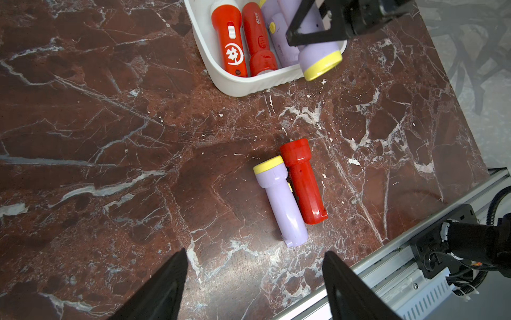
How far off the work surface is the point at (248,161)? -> Its height is 0.000 meters.
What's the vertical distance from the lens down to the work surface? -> It's 0.270 meters up.
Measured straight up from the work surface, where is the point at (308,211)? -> It's 0.025 meters up.
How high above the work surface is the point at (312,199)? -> Its height is 0.031 meters.
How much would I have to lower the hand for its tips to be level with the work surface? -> The drop is 0.171 meters.
